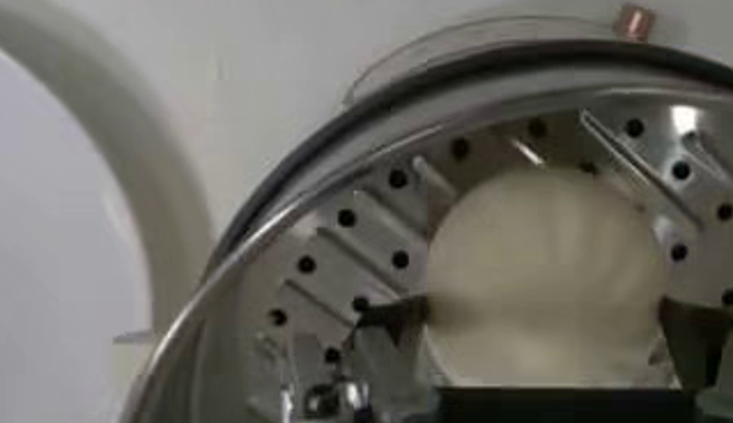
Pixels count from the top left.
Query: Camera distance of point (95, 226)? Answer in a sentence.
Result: Point (95, 226) lies at roughly 41.8 centimetres from the camera.
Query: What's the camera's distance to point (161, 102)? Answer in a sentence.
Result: From the lens, point (161, 102) is about 41.6 centimetres away.
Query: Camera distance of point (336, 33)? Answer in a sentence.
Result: Point (336, 33) sits 39.9 centimetres from the camera.
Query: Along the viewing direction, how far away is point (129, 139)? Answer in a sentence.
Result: Relative to the camera, point (129, 139) sits at a depth of 42.3 centimetres.
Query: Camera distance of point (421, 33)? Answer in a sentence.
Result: The depth at point (421, 33) is 39.6 centimetres.
